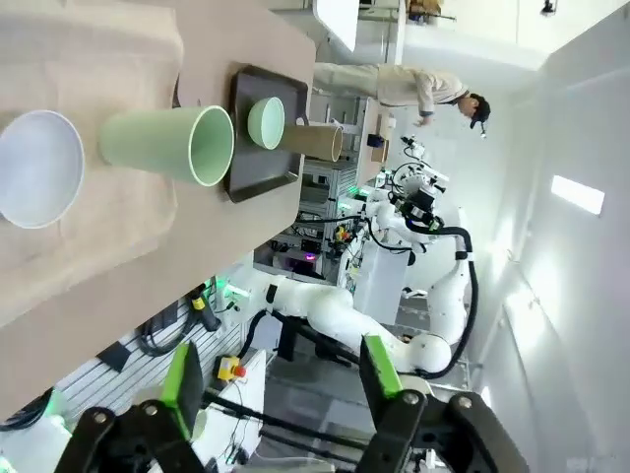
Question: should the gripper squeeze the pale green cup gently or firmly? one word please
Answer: gently

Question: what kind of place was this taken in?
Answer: a robotics lab or workshop

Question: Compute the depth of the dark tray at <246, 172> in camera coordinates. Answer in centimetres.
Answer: The z-distance from the camera to the dark tray at <246, 172> is 79.2 cm.

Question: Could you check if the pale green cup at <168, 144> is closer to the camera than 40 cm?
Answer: Yep

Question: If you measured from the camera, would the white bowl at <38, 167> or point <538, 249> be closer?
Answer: Checking the white bowl at <38, 167> against point <538, 249>, the one with less depth is the white bowl at <38, 167>.

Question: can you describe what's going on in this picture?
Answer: it's a sideways view of a robot workspace, with some cups and bowls and a dark tray on a table. white robot arms stand nearby, and a person in a cap is working in the background. the gripper's black and green fingers show at the edge of the view.

